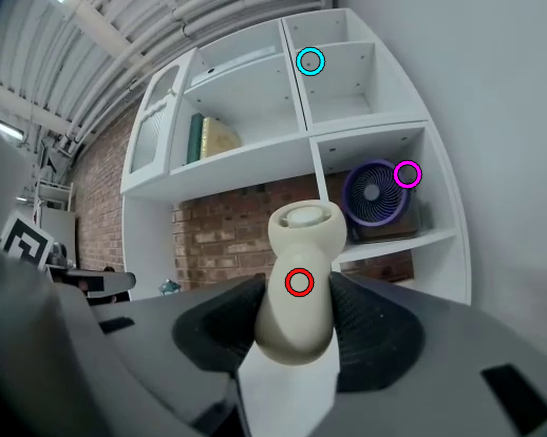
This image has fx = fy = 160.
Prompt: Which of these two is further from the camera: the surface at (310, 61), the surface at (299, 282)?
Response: the surface at (310, 61)

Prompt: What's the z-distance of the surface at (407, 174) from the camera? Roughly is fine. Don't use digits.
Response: three hundred forty-nine millimetres

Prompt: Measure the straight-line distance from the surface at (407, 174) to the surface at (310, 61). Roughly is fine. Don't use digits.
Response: four hundred seventy-five millimetres

